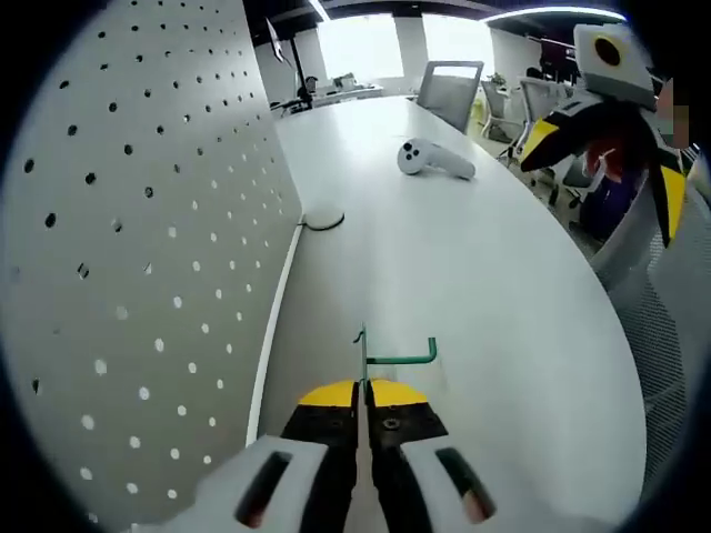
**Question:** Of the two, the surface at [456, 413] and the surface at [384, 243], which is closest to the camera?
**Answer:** surface at [456, 413]

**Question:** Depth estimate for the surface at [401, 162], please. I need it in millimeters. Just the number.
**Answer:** 358

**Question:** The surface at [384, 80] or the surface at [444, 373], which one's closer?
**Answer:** surface at [444, 373]

